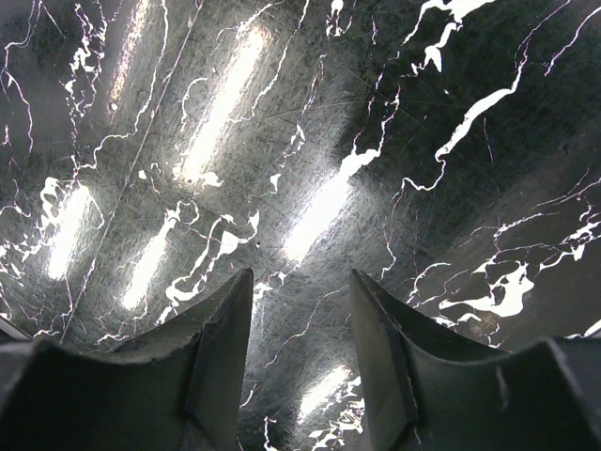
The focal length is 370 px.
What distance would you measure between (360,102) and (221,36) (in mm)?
91

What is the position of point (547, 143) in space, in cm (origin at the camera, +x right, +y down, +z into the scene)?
(12.7, -4.5, 19.0)

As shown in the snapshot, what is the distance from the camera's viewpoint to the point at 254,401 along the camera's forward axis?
33.2 centimetres

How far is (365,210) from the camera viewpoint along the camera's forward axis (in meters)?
0.23

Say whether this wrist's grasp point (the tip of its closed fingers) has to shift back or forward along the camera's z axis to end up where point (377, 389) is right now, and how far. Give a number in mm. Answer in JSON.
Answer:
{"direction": "back", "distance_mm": 53}

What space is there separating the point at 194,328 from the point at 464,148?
17.6cm

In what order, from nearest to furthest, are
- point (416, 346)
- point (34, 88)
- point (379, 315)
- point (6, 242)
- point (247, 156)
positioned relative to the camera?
point (416, 346) → point (379, 315) → point (247, 156) → point (34, 88) → point (6, 242)

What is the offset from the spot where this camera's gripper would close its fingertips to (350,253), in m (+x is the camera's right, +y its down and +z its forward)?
(0.033, -0.004, 0.097)

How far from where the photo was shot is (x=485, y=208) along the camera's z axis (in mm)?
211

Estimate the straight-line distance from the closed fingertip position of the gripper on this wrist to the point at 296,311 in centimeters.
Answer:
13.6

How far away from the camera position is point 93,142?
0.27m

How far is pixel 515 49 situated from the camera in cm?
17.8

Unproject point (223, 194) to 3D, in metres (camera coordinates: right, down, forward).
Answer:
(-0.056, -0.024, 0.255)

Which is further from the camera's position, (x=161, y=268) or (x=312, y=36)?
(x=161, y=268)

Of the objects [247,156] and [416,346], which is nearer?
[416,346]

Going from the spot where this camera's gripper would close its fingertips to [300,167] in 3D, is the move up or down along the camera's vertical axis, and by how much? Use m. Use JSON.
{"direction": "up", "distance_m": 0.058}

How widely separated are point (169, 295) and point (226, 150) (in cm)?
14.1

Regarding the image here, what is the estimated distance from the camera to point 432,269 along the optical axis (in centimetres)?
23.5

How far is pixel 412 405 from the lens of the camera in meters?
0.07

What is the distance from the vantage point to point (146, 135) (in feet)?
0.83

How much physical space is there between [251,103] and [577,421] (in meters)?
0.22

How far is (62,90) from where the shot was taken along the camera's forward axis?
0.26 metres

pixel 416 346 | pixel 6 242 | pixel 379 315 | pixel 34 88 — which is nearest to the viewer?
pixel 416 346

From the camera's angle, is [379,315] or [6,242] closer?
[379,315]

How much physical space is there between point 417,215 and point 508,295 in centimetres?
7.7

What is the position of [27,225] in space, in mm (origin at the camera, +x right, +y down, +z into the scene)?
(-245, -3, 322)

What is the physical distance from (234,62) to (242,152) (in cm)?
5.4
